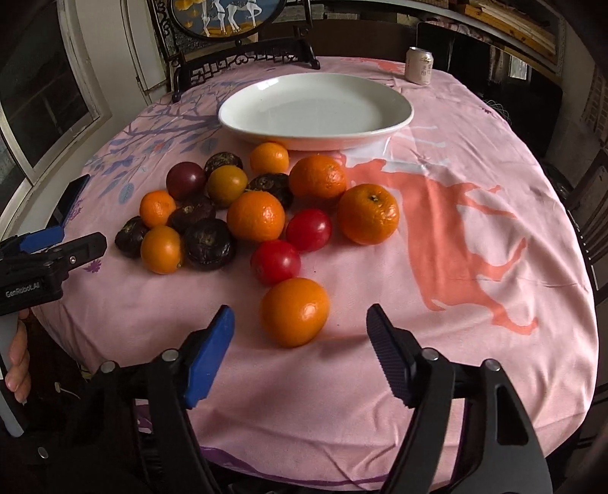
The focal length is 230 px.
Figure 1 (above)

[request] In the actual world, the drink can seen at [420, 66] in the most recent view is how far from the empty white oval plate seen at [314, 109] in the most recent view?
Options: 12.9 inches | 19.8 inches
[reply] 12.9 inches
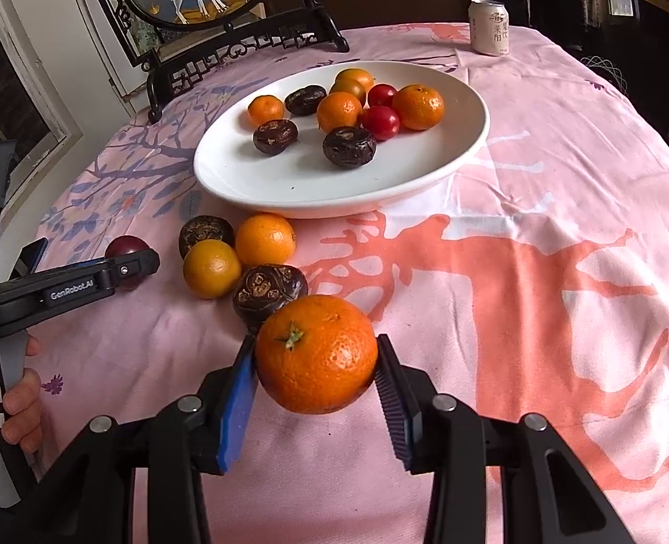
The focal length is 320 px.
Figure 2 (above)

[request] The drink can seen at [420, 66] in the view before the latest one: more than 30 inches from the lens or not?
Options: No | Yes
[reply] No
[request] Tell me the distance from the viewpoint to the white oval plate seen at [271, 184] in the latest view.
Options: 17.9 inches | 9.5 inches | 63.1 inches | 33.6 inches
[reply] 9.5 inches
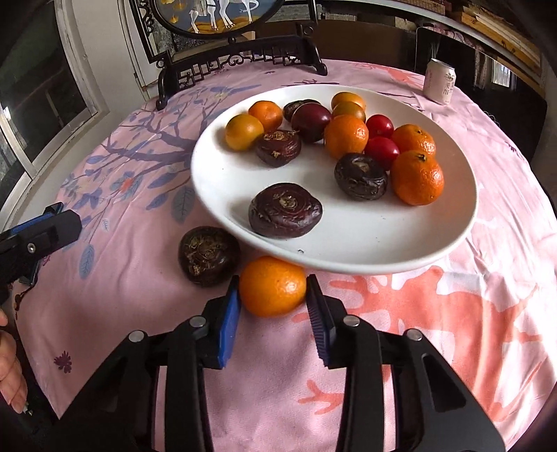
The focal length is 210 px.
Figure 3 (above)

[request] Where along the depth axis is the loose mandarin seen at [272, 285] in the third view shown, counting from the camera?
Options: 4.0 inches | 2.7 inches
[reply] 4.0 inches
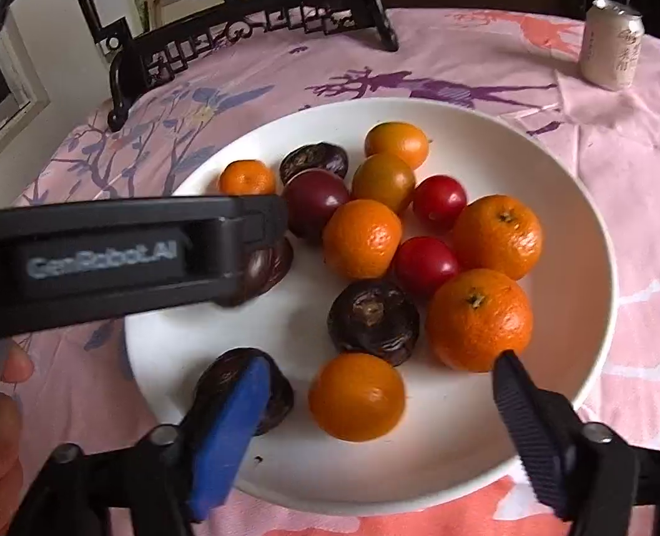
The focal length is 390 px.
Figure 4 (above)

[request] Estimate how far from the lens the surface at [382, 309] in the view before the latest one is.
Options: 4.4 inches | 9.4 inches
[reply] 4.4 inches
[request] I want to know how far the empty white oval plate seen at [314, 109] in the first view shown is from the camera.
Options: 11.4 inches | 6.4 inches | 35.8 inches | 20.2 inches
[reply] 11.4 inches
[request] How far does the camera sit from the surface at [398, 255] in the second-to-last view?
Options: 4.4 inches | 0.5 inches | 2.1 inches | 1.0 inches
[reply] 4.4 inches
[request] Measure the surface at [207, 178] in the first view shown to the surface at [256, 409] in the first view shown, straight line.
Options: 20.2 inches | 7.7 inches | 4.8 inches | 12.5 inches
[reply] 7.7 inches
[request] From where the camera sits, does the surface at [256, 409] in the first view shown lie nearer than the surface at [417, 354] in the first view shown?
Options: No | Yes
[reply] No
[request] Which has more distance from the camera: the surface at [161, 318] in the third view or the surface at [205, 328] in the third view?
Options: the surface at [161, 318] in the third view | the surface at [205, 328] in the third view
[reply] the surface at [161, 318] in the third view
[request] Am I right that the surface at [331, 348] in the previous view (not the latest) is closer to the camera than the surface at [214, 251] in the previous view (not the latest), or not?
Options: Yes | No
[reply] Yes
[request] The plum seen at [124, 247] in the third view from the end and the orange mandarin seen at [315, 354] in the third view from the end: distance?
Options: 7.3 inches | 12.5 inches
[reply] 7.3 inches
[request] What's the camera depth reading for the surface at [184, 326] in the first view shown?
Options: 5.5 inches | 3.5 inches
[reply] 5.5 inches
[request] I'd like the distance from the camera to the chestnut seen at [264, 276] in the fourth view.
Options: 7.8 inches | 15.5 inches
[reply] 7.8 inches
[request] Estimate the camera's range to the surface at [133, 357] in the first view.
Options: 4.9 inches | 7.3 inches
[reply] 4.9 inches
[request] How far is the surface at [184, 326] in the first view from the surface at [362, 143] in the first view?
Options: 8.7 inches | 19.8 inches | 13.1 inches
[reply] 8.7 inches
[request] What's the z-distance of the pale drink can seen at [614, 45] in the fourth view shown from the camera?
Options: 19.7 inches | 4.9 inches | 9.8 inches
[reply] 9.8 inches
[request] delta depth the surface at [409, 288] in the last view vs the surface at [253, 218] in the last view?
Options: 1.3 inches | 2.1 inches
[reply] 2.1 inches
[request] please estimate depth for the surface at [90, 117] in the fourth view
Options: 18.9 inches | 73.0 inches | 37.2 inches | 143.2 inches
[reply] 18.9 inches
